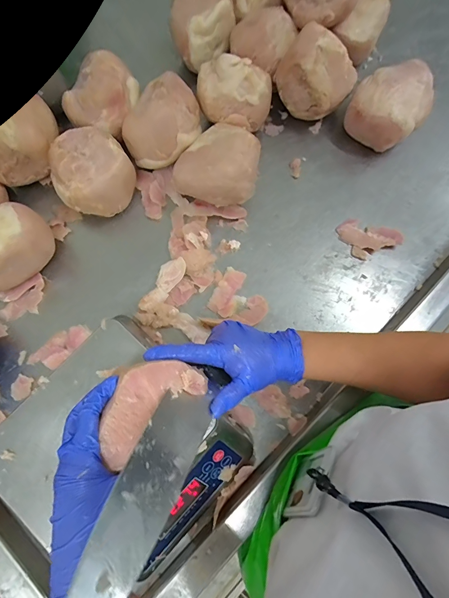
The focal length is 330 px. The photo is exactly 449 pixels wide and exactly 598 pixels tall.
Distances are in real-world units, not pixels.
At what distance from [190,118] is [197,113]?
0.99 inches

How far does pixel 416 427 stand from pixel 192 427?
18.3 cm

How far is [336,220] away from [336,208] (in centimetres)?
2.3

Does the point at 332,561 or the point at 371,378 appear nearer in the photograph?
the point at 332,561

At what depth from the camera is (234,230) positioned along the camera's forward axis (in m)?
0.570

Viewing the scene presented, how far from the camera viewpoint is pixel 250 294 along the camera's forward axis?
539 mm

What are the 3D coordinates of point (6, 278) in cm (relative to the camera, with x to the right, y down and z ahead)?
(-31.5, -3.0, 47.2)

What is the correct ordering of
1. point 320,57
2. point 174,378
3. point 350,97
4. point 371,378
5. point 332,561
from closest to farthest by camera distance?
point 332,561
point 174,378
point 371,378
point 320,57
point 350,97

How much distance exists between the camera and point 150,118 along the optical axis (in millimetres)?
490

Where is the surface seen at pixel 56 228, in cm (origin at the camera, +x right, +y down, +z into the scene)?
(-28.3, -11.9, 54.9)

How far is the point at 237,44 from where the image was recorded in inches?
22.45

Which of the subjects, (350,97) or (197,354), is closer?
(197,354)

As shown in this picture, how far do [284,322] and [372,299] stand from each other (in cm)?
15.0

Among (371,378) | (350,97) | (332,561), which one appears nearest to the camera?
(332,561)

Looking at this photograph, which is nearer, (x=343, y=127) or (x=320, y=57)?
(x=320, y=57)

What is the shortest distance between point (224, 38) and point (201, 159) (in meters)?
0.299

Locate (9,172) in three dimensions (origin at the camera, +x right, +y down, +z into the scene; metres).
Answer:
(-0.345, -0.203, 0.521)

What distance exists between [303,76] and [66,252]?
50.0 cm

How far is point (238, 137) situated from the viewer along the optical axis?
511mm

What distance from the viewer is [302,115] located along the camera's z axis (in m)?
0.613

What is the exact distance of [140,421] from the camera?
11.08 inches

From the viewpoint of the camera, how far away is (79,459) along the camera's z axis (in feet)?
0.872

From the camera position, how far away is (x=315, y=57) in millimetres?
531
